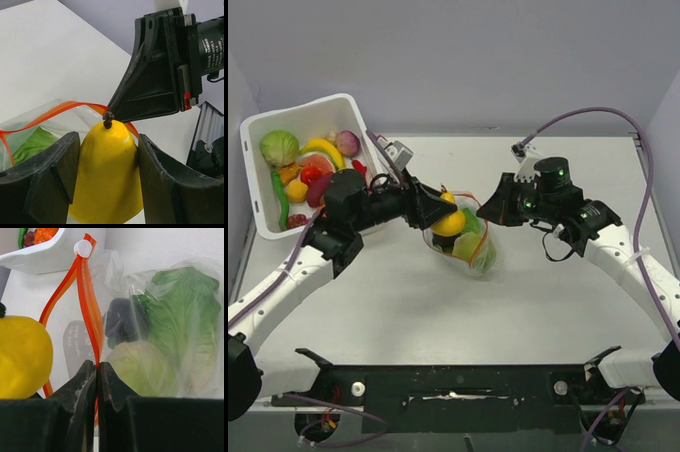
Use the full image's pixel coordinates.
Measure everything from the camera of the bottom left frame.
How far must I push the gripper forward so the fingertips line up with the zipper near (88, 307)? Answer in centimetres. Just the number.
3.0
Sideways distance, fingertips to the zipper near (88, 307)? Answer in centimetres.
left 0.6
